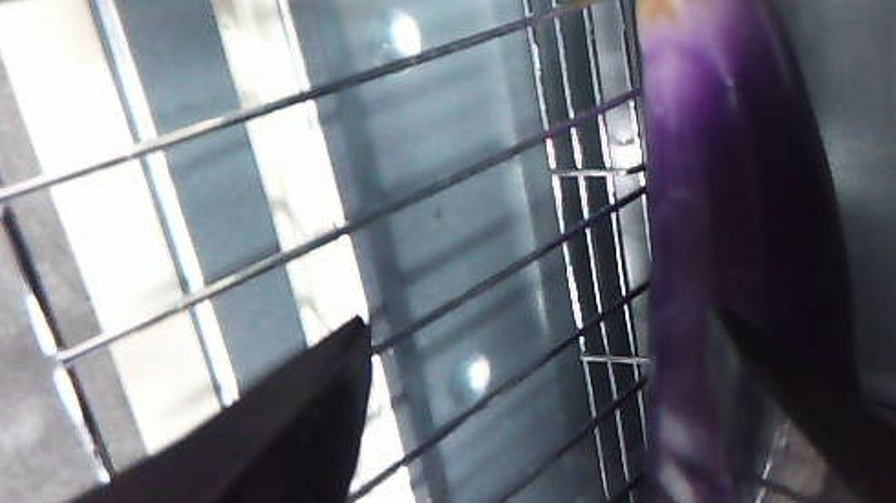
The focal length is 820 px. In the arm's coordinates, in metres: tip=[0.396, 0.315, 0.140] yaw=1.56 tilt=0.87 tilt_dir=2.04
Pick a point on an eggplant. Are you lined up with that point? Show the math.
Eggplant: at (737, 255)
Where the gripper would land if lowered straight down: (213, 259)
Gap right in the image: about 0.018 m
Gap up in the image: about 0.013 m
Image right, in the arm's axes = (cos(yaw), sin(yaw)) = (cos(1.56), sin(1.56)) = (0.011, 1.000)
Image up, in the arm's axes = (-sin(yaw), cos(yaw)) = (-1.000, 0.011)
Move = gap right * image right + gap up * image up = 0.018 * (0.011, 1.000) + 0.013 * (-1.000, 0.011) = (-0.013, 0.018) m
Target = tip + move = (0.396, 0.315) + (-0.013, 0.018) = (0.383, 0.333) m
Length of the move = sqrt((-0.013)^2 + 0.018^2) = 0.022 m
Lined up (within 0.02 m)? 0.022 >= 0.02, so no
